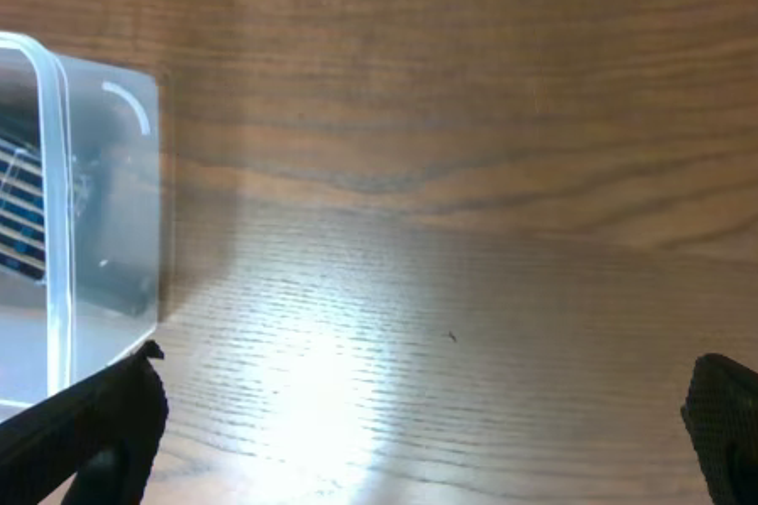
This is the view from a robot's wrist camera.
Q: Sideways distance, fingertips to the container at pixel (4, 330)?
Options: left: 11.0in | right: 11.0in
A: left: 11.0in
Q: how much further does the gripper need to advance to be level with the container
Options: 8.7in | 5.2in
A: 8.7in
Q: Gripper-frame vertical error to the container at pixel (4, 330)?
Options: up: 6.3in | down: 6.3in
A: down: 6.3in
